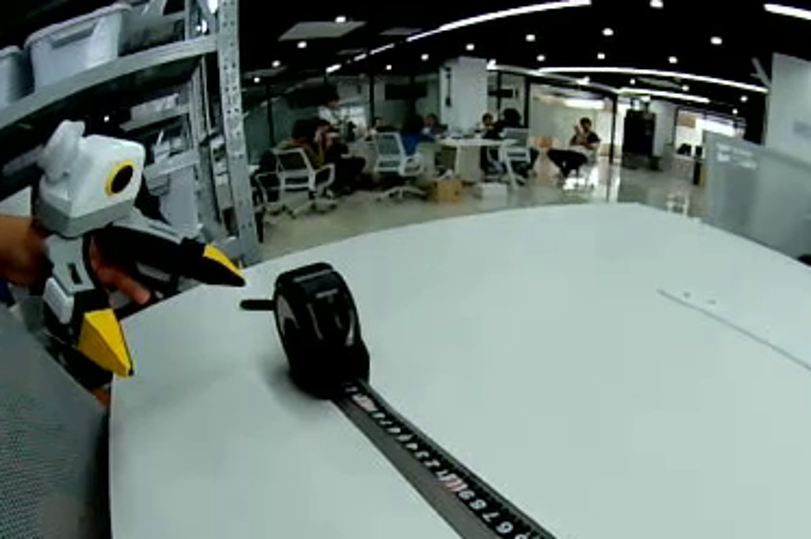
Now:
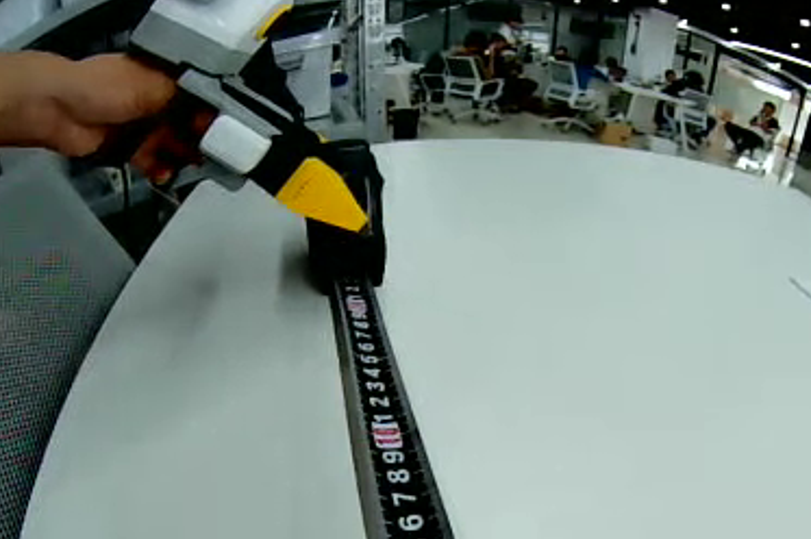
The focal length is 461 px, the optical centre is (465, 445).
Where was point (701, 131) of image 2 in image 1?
[526, 165]
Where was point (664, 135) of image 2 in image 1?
[492, 179]
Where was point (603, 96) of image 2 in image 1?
[429, 157]
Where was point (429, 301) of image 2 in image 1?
[410, 385]
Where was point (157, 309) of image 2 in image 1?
[165, 441]
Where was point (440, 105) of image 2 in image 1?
[277, 203]
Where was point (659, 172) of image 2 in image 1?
[520, 228]
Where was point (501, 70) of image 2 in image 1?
[329, 155]
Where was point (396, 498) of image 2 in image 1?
[486, 517]
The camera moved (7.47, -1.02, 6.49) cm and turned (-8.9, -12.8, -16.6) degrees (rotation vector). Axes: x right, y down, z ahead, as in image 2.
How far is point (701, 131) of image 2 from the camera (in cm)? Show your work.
Match in image 1: (526, 165)
Lens distortion: too large to triangulate
Estimated depth ≈ 355.9 cm
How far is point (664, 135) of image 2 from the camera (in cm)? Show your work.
Match in image 1: (492, 179)
Lens distortion: too large to triangulate
Estimated depth ≈ 360.8 cm
